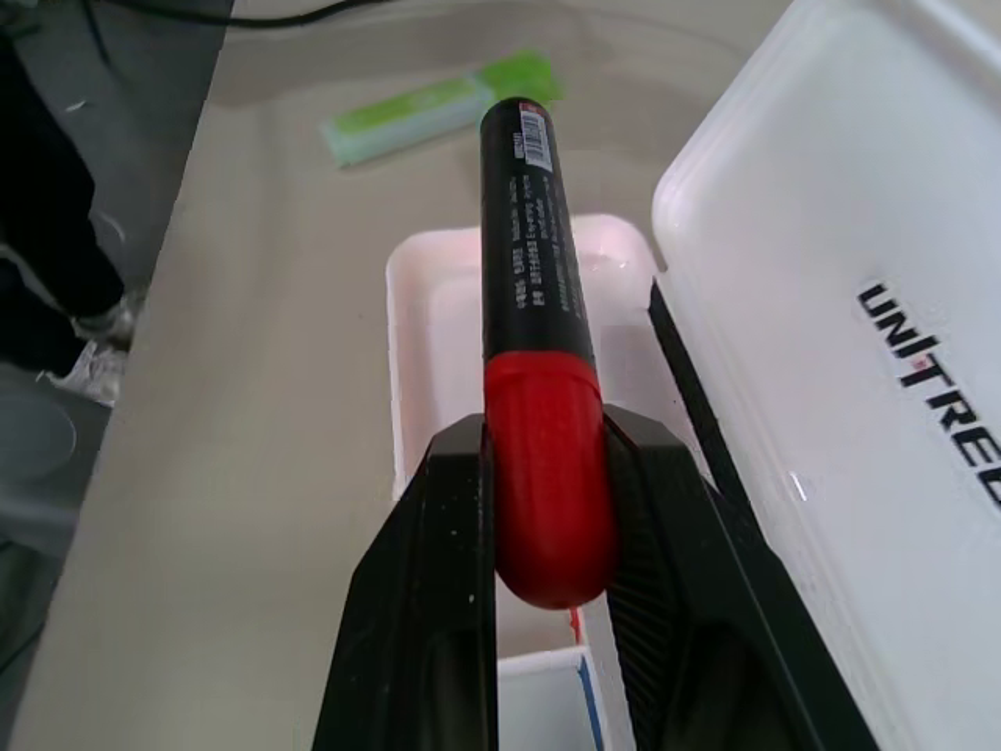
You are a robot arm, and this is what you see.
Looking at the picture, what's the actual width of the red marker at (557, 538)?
17 mm
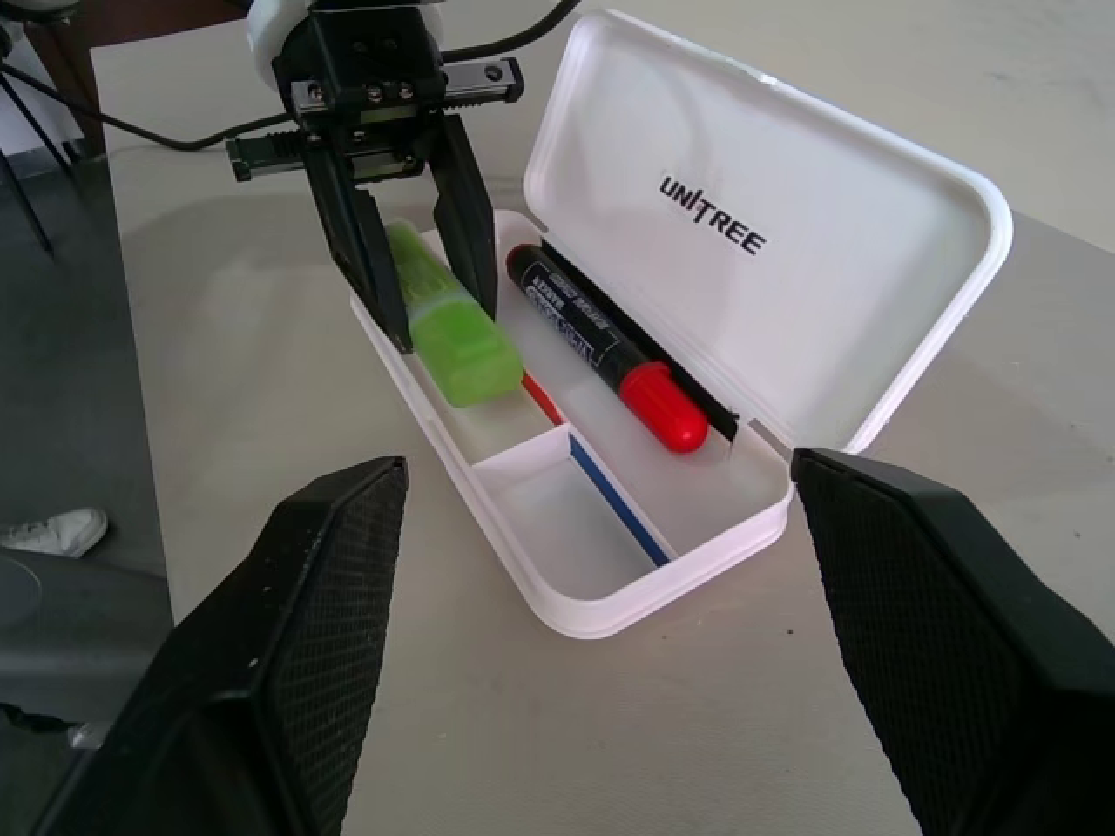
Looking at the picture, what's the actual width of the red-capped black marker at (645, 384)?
16 mm
